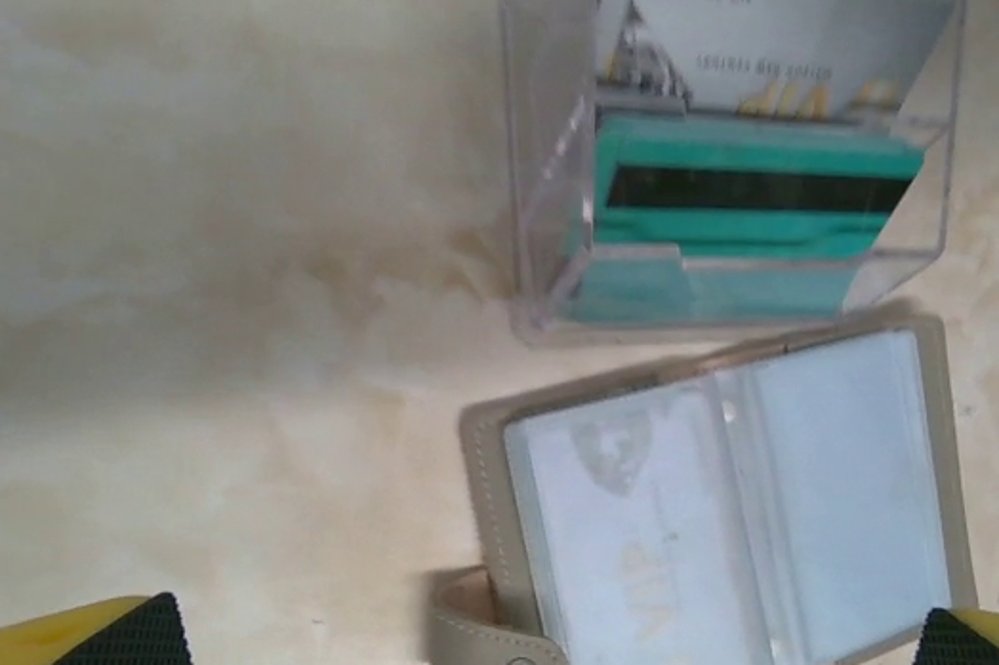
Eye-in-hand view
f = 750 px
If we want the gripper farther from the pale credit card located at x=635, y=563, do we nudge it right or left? Left.
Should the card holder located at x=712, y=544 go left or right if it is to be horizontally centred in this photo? Left.
